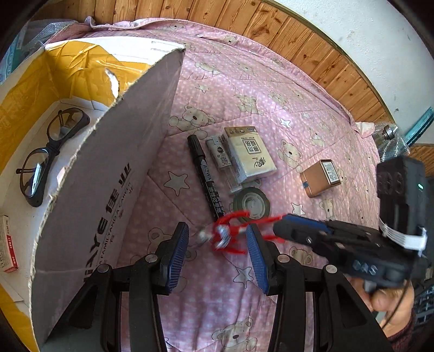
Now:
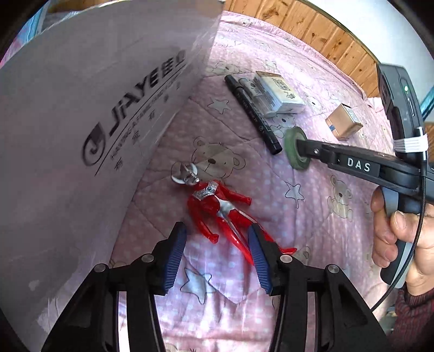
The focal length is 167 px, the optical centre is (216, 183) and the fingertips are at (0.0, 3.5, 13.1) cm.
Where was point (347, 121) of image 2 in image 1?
[324, 181]
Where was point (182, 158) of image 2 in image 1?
[138, 252]
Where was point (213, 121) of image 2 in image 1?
[168, 205]
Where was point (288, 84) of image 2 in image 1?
[262, 138]
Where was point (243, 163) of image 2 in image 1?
[194, 255]
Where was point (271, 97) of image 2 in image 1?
[237, 165]
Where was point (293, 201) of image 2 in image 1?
[241, 284]
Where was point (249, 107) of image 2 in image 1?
[205, 188]
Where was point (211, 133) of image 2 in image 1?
[165, 222]
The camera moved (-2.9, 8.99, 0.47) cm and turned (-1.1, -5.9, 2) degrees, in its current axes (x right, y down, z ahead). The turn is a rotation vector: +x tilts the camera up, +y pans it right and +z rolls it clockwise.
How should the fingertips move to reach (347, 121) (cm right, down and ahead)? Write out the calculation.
Match in image 1: (324, 181)
Lens distortion: too large to triangulate
Depth ≈ 19.8 cm
Right of the camera ≈ 21.5 cm
Down from the camera ≈ -10.2 cm
Offset = (right, down, depth) − fingertips = (21.5, -10.2, 19.8) − (0.0, 3.5, 13.1) = (21.5, -13.7, 6.7) cm
If I closed now, would that point be between the fingertips? no
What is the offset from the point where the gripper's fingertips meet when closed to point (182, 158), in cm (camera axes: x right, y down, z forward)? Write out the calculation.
Match in image 1: (138, 252)
Lens distortion: too large to triangulate
Depth ≈ 14.6 cm
Right of the camera = (x − centre x) × depth / focal length = (182 − 216) × 14.6 / 167 = -3.0 cm
Down from the camera = (y − centre y) × depth / focal length = (158 − 183) × 14.6 / 167 = -2.2 cm
Offset = (right, down, depth) − fingertips = (-3.0, -2.2, 14.6) − (0.0, 3.5, 13.1) = (-3.0, -5.7, 1.5) cm
If I closed now, would that point be between the fingertips? no
